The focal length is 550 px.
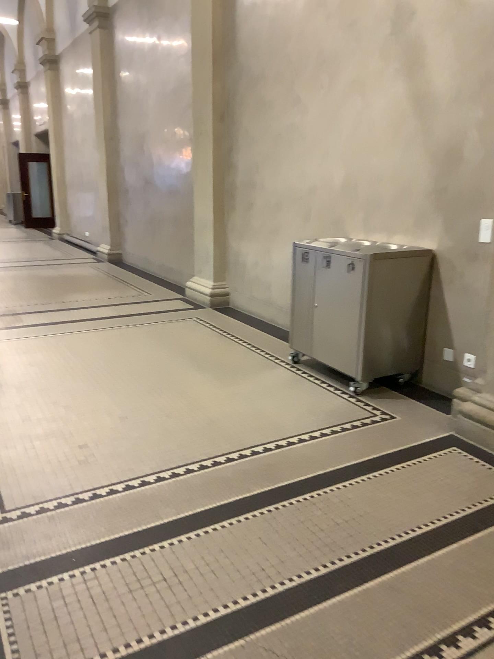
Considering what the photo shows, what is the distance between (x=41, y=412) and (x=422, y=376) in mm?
2709

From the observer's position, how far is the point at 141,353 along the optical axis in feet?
15.5

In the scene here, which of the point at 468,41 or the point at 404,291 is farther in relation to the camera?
the point at 404,291

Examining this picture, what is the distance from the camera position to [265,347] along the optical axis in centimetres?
498

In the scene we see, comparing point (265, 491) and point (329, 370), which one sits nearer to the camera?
point (265, 491)

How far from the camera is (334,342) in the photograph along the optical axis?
13.7 ft

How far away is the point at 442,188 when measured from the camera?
146 inches

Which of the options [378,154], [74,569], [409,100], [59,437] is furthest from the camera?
[378,154]

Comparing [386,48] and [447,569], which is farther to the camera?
[386,48]

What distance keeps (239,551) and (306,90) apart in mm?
4028

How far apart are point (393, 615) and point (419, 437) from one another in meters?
1.49

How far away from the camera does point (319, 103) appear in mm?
4754

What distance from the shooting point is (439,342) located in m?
3.93

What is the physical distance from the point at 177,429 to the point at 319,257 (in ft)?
5.69

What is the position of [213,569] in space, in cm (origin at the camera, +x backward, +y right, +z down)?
(-212, -13, 95)

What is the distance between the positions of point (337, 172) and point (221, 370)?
1.94 metres

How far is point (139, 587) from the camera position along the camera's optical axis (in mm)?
2014

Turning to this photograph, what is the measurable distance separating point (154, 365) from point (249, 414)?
47.1 inches

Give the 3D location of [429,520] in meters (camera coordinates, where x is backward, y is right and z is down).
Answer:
(-2.44, 0.82, 0.88)

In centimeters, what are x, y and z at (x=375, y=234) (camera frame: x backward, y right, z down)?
(-434, 103, -70)

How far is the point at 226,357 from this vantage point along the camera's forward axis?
182 inches

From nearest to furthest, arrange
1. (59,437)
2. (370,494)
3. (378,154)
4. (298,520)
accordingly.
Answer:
(298,520) → (370,494) → (59,437) → (378,154)

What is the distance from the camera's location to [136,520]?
242cm
